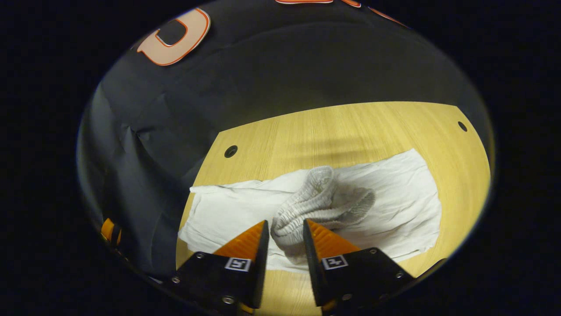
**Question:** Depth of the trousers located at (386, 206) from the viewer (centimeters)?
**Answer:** The camera is 17.0 cm from the trousers located at (386, 206).

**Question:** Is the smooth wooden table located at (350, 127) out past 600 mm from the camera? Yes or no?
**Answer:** no

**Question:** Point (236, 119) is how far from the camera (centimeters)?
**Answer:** Somewhere near 46.7 cm.

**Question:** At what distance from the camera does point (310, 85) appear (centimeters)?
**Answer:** 33.9 cm, roughly.

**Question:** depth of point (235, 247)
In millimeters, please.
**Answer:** Point (235, 247) sits about 80 mm away.

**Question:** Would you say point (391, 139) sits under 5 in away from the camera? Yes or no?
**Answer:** no

